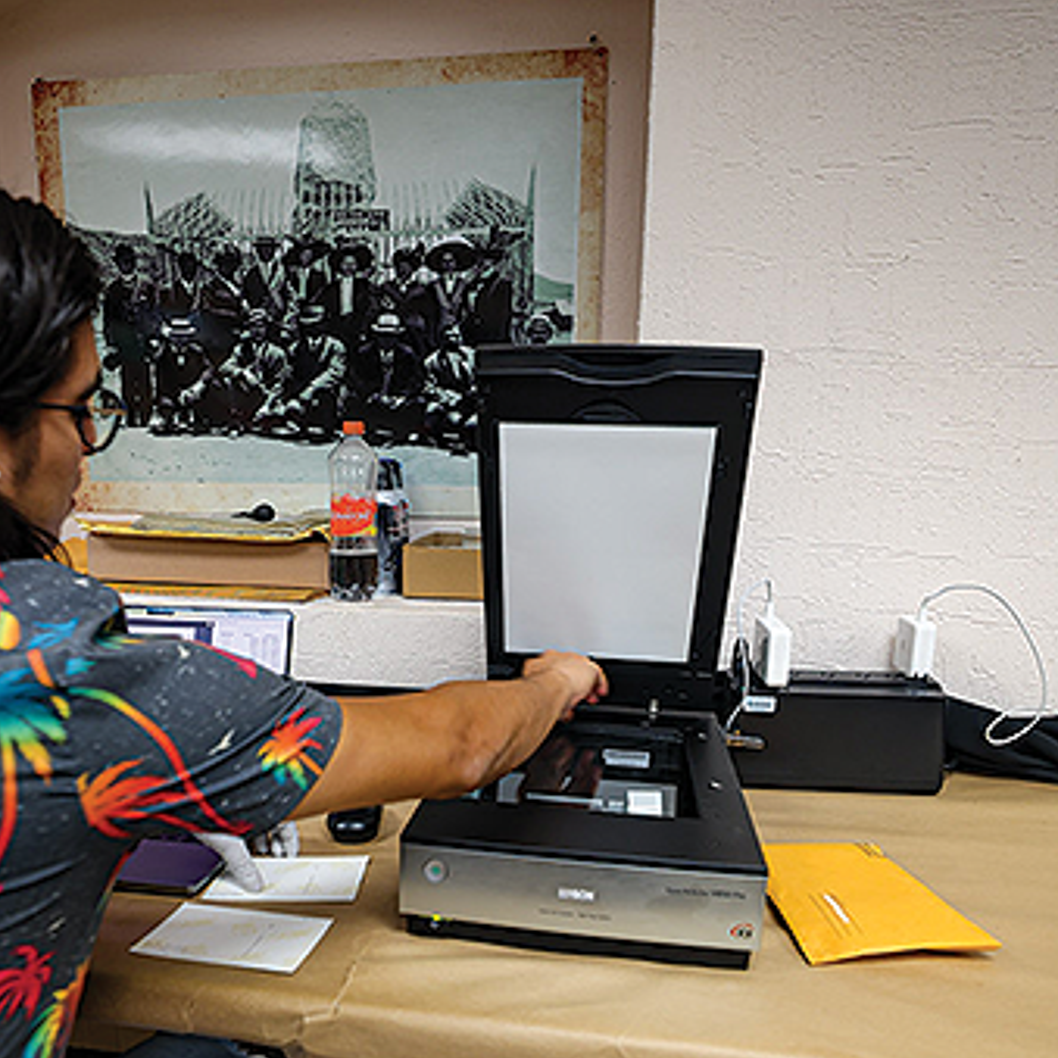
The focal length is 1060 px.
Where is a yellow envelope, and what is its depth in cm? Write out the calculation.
Location: (862, 903)
Opposite edges: (769, 875), (997, 947)
Size in the image = √((997 − 769)² + (947 − 875)²) = 239 px
Physical size ≈ 21.3 cm
Depth = focal length × physical size / size in the image = 1060 × 21.3 / 239 = 94.5 cm
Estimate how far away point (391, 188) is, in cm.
154.2
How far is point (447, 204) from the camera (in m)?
1.53
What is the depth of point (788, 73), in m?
1.20
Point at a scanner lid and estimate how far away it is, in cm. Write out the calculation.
Location: (613, 507)
Opposite edges: (610, 344), (619, 703)
Size in the image = √((619 − 610)² + (703 − 344)²) = 359 px
Physical size ≈ 37.0 cm
Depth = focal length × physical size / size in the image = 1060 × 37.0 / 359 = 109.2 cm
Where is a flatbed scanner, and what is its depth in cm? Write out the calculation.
Location: (650, 625)
Opposite edges: (594, 950), (625, 351)
Size in the image = √((625 − 594)² + (950 − 351)²) = 600 px
Physical size ≈ 60.2 cm
Depth = focal length × physical size / size in the image = 1060 × 60.2 / 600 = 106.4 cm
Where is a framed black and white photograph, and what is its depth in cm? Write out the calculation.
Location: (323, 260)
Opposite edges: (104, 341), (597, 166)
Size in the image = √((597 − 104)² + (341 − 166)²) = 523 px
Physical size ≈ 78.1 cm
Depth = focal length × physical size / size in the image = 1060 × 78.1 / 523 = 158.3 cm
